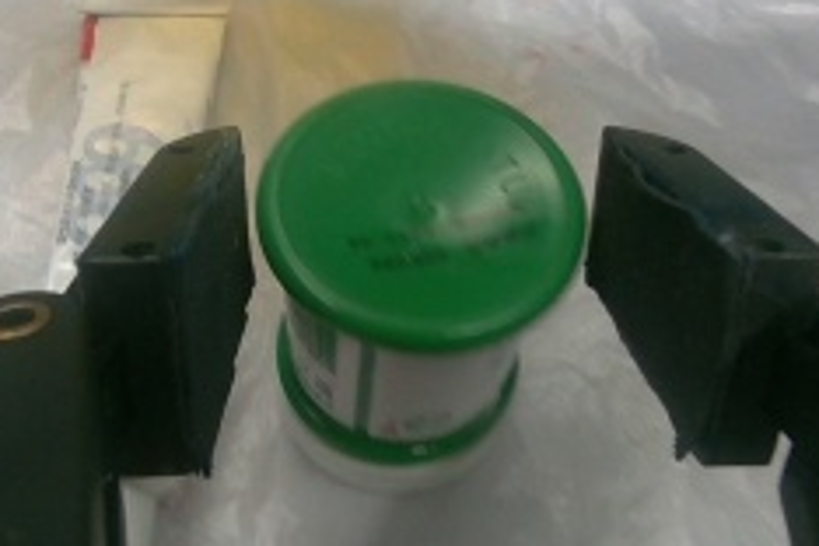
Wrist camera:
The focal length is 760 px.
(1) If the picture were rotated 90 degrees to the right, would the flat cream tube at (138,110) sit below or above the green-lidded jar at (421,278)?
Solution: above
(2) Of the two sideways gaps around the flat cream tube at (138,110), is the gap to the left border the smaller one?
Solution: yes
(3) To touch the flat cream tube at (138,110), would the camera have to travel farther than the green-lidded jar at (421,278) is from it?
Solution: yes
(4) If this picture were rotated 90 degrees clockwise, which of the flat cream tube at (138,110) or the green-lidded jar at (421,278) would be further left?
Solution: the green-lidded jar
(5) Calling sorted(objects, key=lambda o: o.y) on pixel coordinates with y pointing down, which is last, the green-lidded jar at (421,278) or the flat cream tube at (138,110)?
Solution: the green-lidded jar
